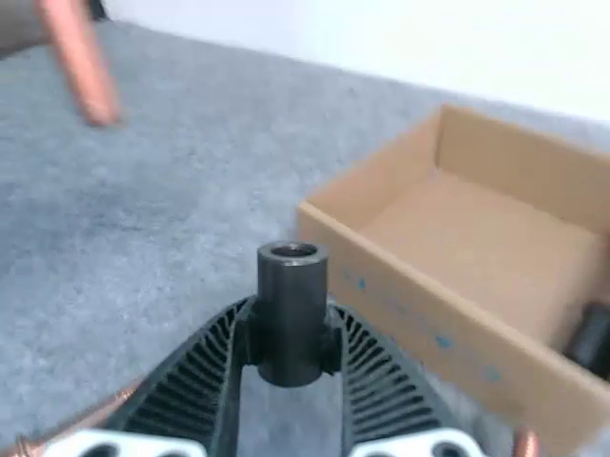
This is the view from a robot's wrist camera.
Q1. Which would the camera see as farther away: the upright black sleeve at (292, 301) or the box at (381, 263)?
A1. The more distant is the box.

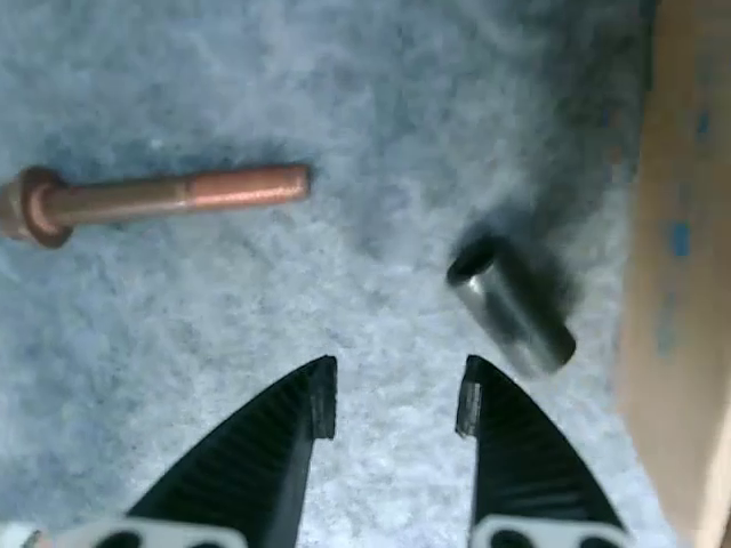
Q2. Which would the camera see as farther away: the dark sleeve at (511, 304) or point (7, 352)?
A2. The more distant is point (7, 352).

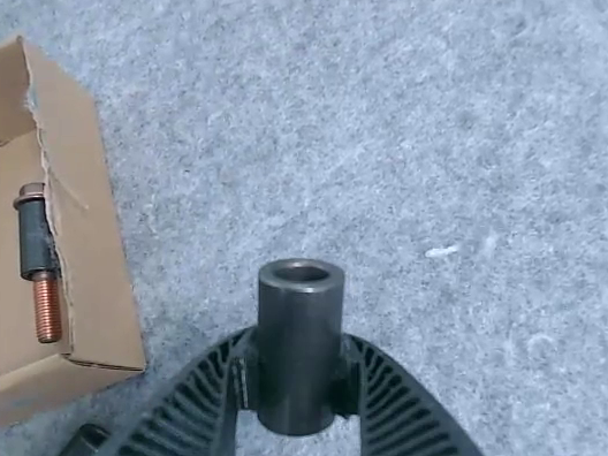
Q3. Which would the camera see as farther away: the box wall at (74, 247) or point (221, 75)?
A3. The more distant is point (221, 75).

